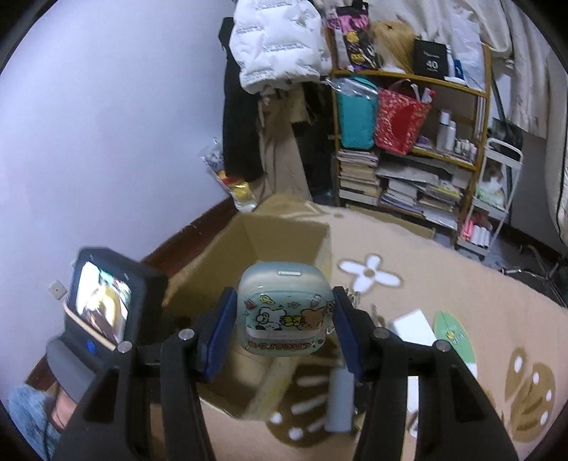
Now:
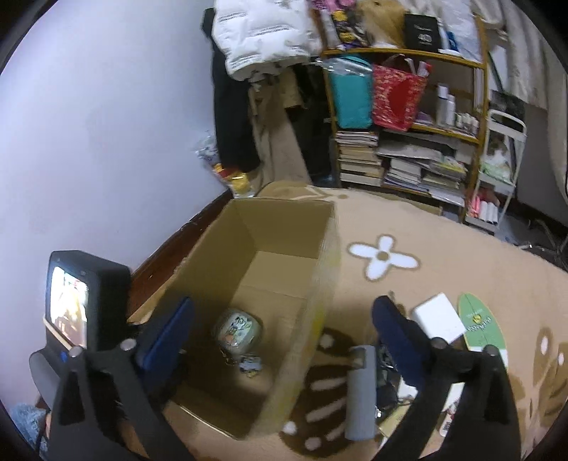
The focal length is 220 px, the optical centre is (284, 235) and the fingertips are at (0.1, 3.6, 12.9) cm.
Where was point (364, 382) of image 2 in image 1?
[344, 381]
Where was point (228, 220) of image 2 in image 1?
[234, 233]
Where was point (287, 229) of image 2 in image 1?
[285, 243]
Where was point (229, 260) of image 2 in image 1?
[232, 267]
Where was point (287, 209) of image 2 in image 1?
[287, 227]
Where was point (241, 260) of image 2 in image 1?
[242, 266]
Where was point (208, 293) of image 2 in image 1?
[211, 294]
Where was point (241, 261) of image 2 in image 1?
[242, 267]
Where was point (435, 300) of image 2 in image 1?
[412, 315]
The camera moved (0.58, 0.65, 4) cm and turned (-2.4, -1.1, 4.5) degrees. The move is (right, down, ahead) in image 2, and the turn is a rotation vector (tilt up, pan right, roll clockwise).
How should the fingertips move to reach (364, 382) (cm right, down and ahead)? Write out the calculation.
Match in image 1: (344, 381)
Lens distortion: too large to triangulate
Depth: about 17.4 cm
Right of the camera: about 8.1 cm
Down from the camera: about 14.8 cm
From the fingertips = (right, down, depth) - fingertips = (8.1, 14.8, 17.4) - (0.1, 3.6, 12.9) = (8.0, 11.2, 4.5) cm
If I closed now, would that point be between the fingertips? no
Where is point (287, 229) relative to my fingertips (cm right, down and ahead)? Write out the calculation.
Match in image 1: (285, 243)
Lens distortion: small
Corrected for the turn = (285, 243) rotated by (2.4, 1.1, -4.5) degrees = (289, 234)
Shift in y = 234 - 229 = 5 px, too small to triangulate
Depth: about 30.4 cm
Right of the camera = (x - centre x) * depth / focal length = (287 - 284) * 30.4 / 220 = 0.4 cm
Down from the camera = (y - centre y) * depth / focal length = (229 - 235) * 30.4 / 220 = -0.8 cm
From the fingertips = (right, down, depth) - fingertips = (0.4, -0.8, 30.4) - (0.1, 3.6, 12.9) = (0.3, -4.4, 17.5) cm
If I closed now, would that point be between the fingertips? no
